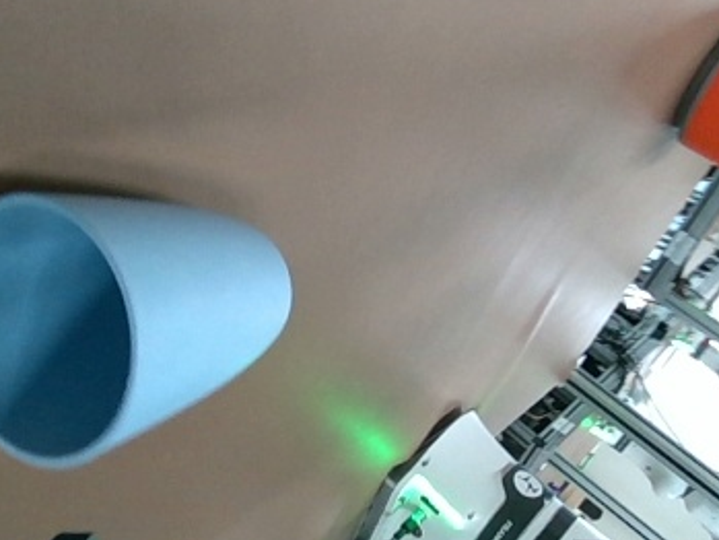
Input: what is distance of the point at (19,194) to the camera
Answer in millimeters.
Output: 225
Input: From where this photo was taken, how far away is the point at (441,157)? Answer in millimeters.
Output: 476
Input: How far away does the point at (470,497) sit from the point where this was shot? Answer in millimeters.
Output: 897
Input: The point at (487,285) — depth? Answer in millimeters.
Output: 726
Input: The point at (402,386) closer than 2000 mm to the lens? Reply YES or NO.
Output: YES.
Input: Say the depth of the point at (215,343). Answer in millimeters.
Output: 258
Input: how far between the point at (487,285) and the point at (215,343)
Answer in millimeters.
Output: 496
